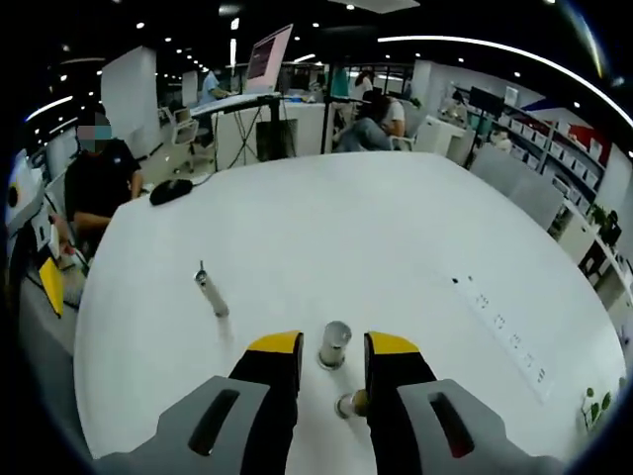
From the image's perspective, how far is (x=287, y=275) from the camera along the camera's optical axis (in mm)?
247

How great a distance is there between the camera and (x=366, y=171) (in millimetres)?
508

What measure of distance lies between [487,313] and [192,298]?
38.0 cm

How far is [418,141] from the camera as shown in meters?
2.635

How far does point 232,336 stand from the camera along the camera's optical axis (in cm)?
18.0

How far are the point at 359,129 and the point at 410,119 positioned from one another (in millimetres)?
746

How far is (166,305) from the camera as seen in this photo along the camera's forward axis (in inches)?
7.51

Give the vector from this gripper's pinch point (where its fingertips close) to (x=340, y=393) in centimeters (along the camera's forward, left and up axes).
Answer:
(2.4, -0.9, -7.2)

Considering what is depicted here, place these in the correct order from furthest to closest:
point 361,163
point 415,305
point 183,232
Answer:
point 361,163 > point 183,232 > point 415,305

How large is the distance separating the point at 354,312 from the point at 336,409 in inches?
4.19

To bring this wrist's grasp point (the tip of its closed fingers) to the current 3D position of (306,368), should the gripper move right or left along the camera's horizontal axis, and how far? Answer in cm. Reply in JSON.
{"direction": "left", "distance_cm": 2.3}

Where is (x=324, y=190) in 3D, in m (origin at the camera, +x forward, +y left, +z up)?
(0.413, 0.003, 0.102)

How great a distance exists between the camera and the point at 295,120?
168.6cm

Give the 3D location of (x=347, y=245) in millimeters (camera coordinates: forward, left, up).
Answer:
(295, -30, -6)

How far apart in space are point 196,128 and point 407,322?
2.843m

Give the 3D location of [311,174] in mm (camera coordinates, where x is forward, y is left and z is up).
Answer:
(465, 35, 153)

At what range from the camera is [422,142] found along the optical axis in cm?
262.5

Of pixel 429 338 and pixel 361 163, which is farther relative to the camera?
pixel 361 163

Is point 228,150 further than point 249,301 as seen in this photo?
Yes

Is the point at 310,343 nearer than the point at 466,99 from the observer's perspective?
Yes

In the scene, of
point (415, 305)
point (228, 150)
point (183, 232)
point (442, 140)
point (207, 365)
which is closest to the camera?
point (207, 365)

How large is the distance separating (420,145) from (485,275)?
3.033 metres

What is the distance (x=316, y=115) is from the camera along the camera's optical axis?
66.22 inches

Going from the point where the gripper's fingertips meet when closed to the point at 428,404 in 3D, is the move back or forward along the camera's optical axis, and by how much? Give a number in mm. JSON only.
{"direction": "back", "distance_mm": 82}

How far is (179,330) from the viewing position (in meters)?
0.173

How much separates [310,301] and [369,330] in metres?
0.071

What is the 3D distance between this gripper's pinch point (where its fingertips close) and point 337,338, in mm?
7
